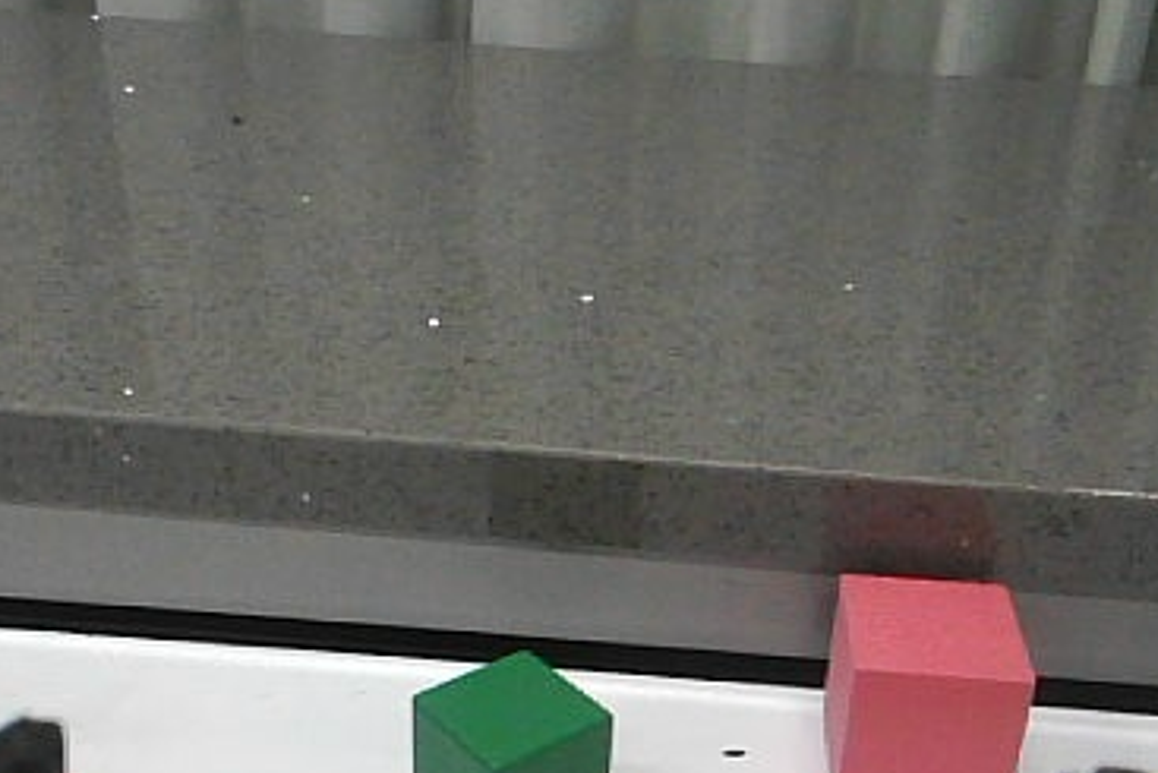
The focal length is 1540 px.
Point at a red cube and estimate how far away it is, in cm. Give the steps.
Location: (932, 676)
Endpoints: (827, 689), (1031, 706)
Apparent size = sqrt((1031 - 827)^2 + (706 - 689)^2) = 205 px
Real size: about 6.8 cm
Depth = focal length * real size / apparent size = 1540 * 6.8 / 205 = 51.1 cm
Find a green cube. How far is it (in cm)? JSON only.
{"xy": [512, 749], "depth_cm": 48.1}
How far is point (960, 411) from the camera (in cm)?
60.7
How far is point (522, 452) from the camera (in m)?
0.563
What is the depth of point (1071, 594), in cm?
57.4
